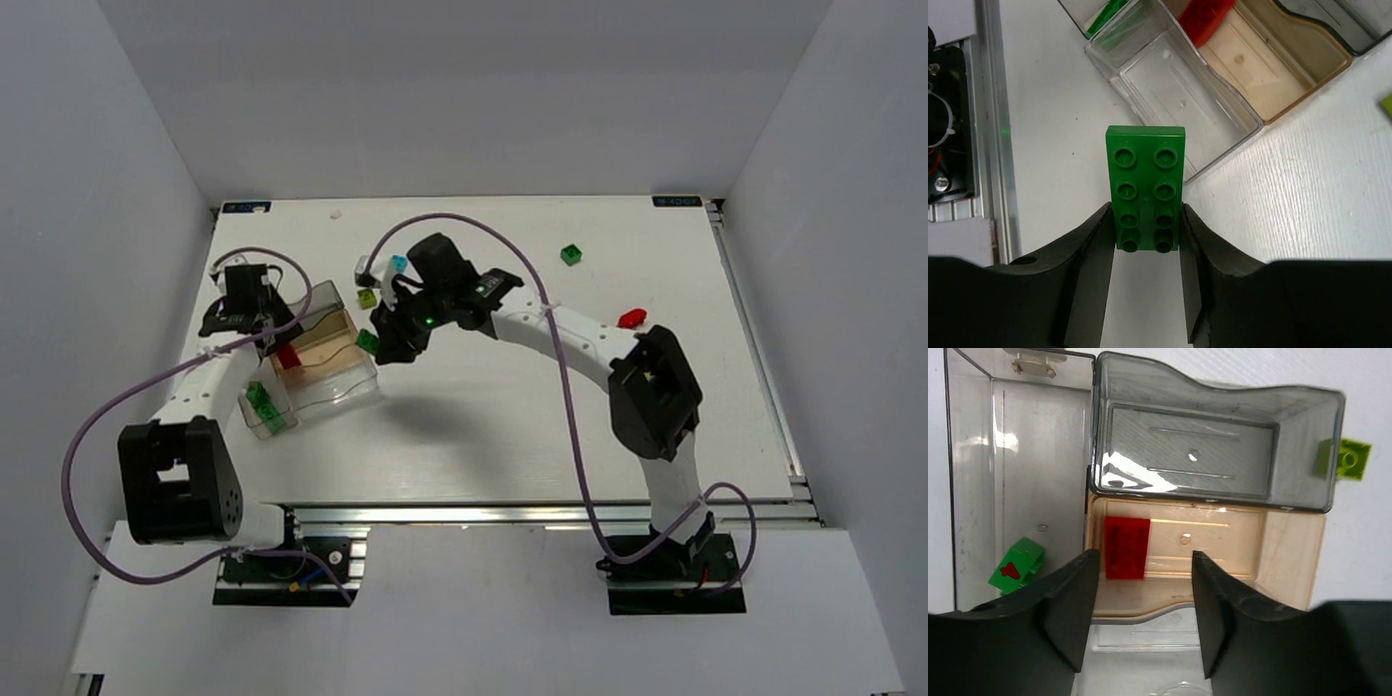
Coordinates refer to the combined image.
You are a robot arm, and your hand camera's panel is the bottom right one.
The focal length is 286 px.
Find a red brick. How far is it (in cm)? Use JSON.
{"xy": [1127, 548], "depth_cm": 21.8}
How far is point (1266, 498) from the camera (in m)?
0.25
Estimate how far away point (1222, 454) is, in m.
0.24
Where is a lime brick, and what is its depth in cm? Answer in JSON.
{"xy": [1352, 458], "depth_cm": 24.1}
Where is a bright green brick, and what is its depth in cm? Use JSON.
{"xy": [1016, 565], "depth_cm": 19.9}
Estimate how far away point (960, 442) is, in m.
0.17
